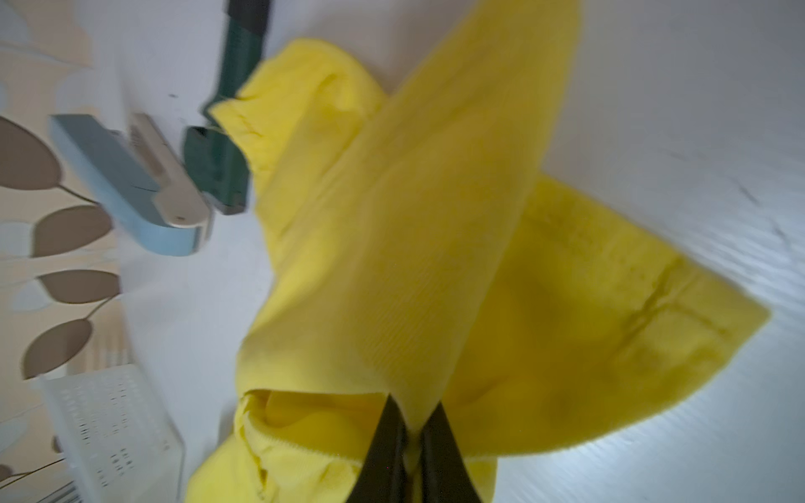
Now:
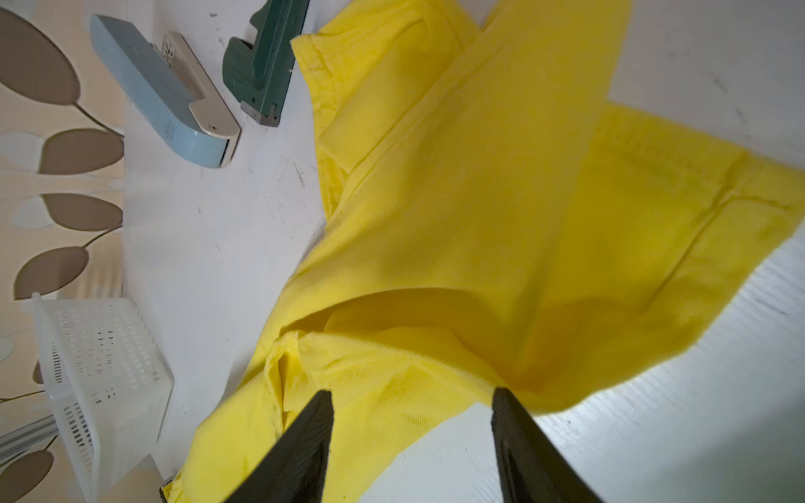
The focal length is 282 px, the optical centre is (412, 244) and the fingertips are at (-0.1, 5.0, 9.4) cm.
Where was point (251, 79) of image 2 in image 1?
[209, 170]
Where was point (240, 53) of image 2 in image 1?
[195, 144]
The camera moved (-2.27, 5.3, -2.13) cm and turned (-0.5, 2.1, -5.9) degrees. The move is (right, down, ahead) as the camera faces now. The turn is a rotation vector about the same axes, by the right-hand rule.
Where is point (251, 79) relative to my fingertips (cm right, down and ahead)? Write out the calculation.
In image 1: (209, 170)
Lens distortion: small, but non-square pixels can throw off triangulation
Depth: about 22.0 cm
Right of the camera: about -12.7 cm
Down from the camera: about -12.2 cm
Offset = (right, down, depth) - fingertips = (-12.7, -12.2, 22.0) - (-0.1, 5.0, 9.4) = (-12.6, -17.2, 12.6) cm
Between the fingers? no
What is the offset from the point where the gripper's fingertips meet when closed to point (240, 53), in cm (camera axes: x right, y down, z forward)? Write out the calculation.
In image 1: (195, 144)
Lens distortion: small, but non-square pixels can throw off triangulation
Depth: about 22.0 cm
Right of the camera: about -13.5 cm
Down from the camera: about -14.0 cm
Offset = (right, down, depth) - fingertips = (-13.5, -14.0, 22.0) - (-0.1, 5.0, 9.4) = (-13.4, -19.0, 12.6) cm
Between the fingers? no
